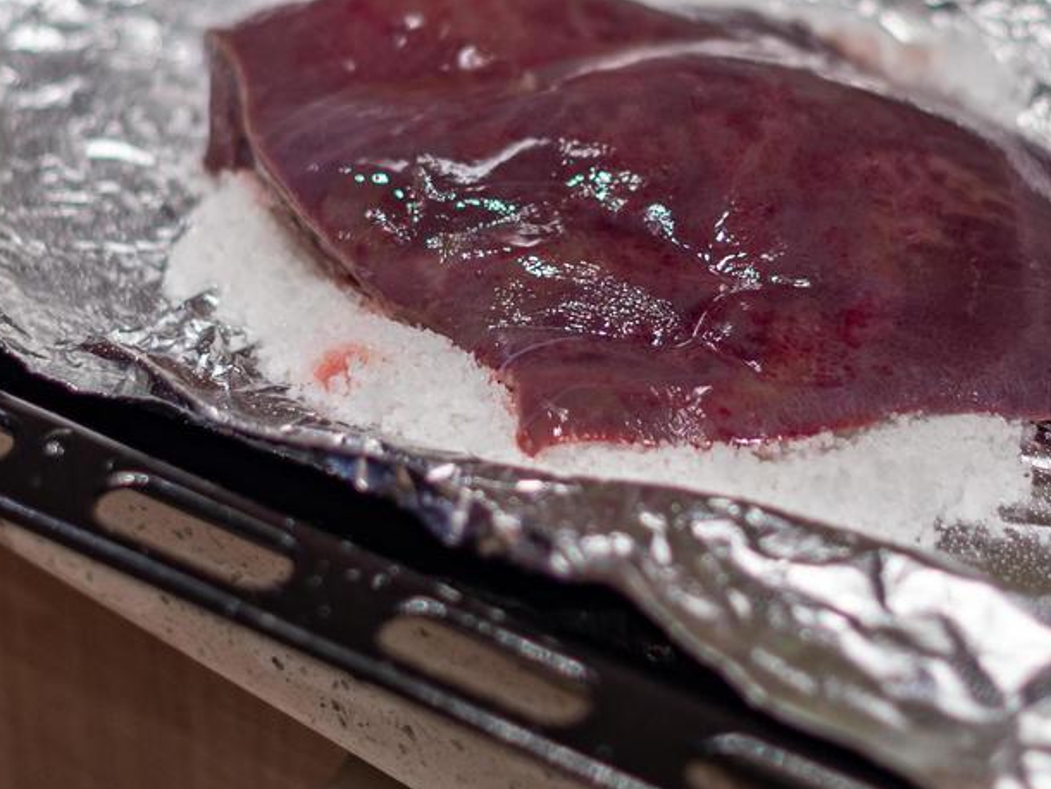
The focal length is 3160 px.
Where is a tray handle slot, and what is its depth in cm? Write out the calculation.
Location: (488, 664)
Edges: (385, 624), (590, 707)
Size in pixels = sqrt((590 - 385)^2 + (707 - 624)^2) = 221 px
Physical size: about 3.7 cm
Distance = focal length * physical size / size in pixels = 3160 * 3.7 / 221 = 52.9 cm
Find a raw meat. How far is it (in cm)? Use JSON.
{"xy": [677, 211], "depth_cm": 61.2}
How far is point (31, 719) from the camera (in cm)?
64.2
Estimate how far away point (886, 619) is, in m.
0.525
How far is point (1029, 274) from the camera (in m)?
0.606
